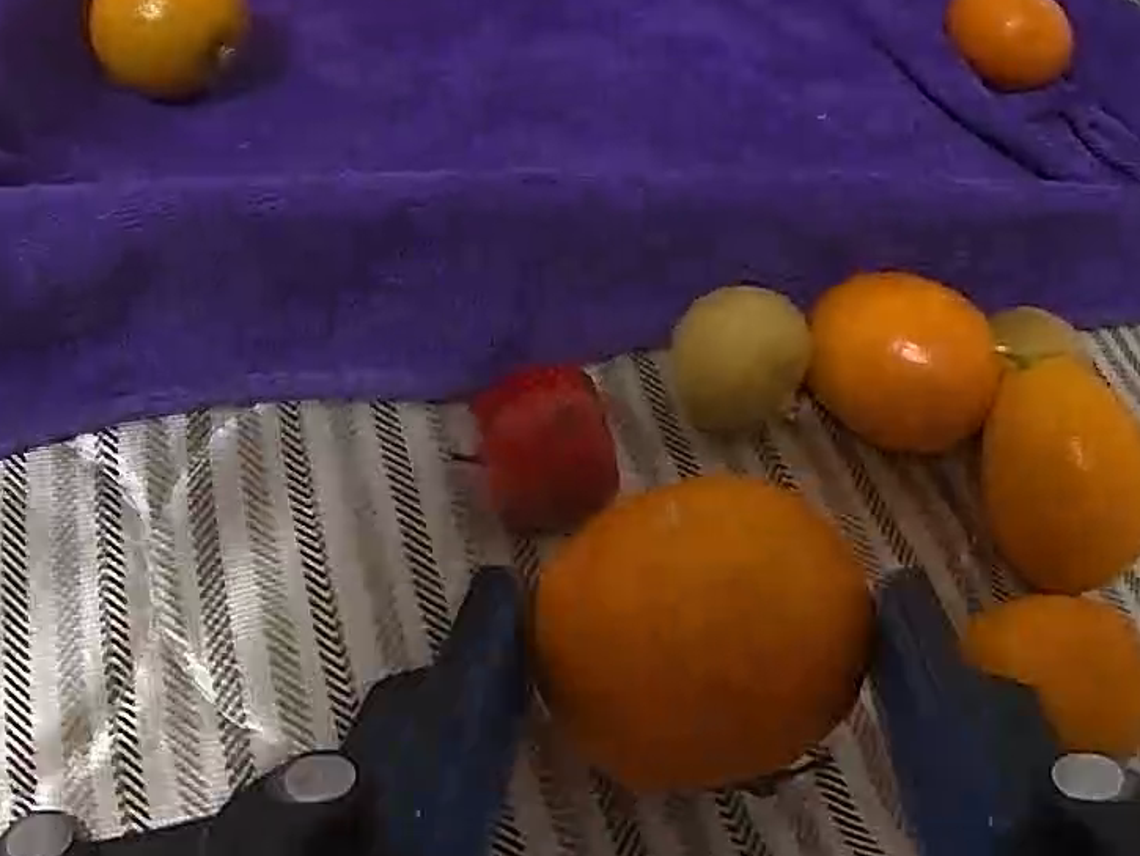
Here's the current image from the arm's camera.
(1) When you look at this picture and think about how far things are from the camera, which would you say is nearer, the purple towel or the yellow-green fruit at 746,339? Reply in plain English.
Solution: The yellow-green fruit sits closer.
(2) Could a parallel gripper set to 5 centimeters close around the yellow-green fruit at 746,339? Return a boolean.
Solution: True
